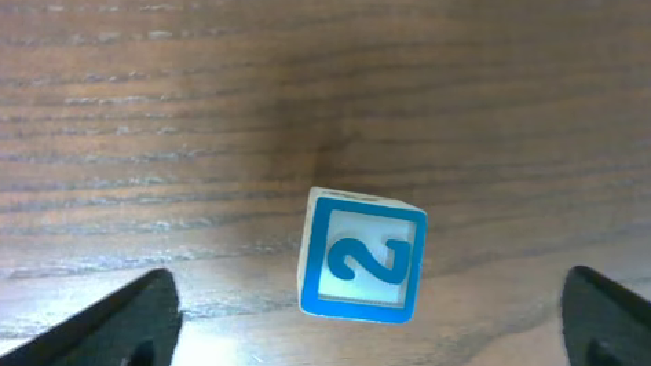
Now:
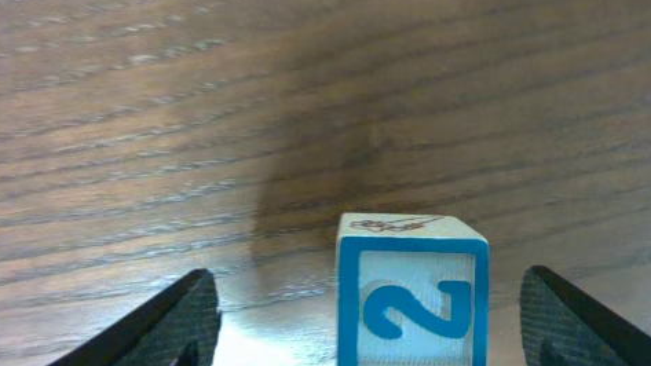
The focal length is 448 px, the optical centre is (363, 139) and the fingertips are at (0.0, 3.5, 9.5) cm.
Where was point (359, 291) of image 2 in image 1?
[326, 239]
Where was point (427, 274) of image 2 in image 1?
[379, 233]
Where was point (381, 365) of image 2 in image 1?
[336, 299]
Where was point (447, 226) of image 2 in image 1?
[395, 202]
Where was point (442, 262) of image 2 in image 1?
[391, 225]
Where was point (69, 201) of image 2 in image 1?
[75, 146]
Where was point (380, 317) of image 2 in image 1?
[340, 262]
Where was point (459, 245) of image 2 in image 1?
[404, 214]
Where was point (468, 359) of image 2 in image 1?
[402, 301]
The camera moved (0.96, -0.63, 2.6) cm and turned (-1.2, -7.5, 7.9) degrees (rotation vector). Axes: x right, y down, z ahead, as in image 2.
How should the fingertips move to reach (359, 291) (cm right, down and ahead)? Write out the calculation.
In image 1: (326, 239)
Lens distortion: small
Without the rotation = (326, 239) rotated by (1.2, 7.5, -7.9) degrees = (398, 229)
Parallax in y = 229 - 291 = -62 px
Pixels from centre = 229 - 139 = 90 px
Depth = (focal length · move down - pixels from centre · move ahead) / parallax = (448 · (-0.63) - 90 · 2.6) / (-62) = (-282.24 - 234) / (-62) = -516.24 / (-62) = 8.3 cm
Right of the camera = (x - centre x) · depth / focal length = (359 - 363) · 8.3 / 448 = -0.1 cm
Down from the camera = (y - centre y) · depth / focal length = (291 - 139) · 8.3 / 448 = 2.8 cm
Offset = (right, down, depth) - fingertips = (-0.1, 2.8, 8.3) - (0.0, 3.5, 9.5) = (-0.1, -0.7, -1.2) cm
If I closed now, would that point be between the fingertips? maybe
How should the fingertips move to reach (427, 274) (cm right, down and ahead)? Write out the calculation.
In image 1: (379, 233)
Lens distortion: small
Without the rotation = (379, 233) rotated by (1.2, 7.5, -7.9) degrees = (450, 217)
Parallax in y = 217 - 274 = -57 px
Pixels from centre = 217 - 139 = 78 px
Depth = (focal length · move down - pixels from centre · move ahead) / parallax = (448 · (-0.63) - 78 · 2.6) / (-57) = (-282.24 - 202.8) / (-57) = -485.04 / (-57) = 8.5 cm
Right of the camera = (x - centre x) · depth / focal length = (427 - 363) · 8.5 / 448 = 1.2 cm
Down from the camera = (y - centre y) · depth / focal length = (274 - 139) · 8.5 / 448 = 2.6 cm
Offset = (right, down, depth) - fingertips = (1.2, 2.6, 8.5) - (0.0, 3.5, 9.5) = (1.2, -0.9, -1.0) cm
If I closed now, would that point be between the fingertips? maybe
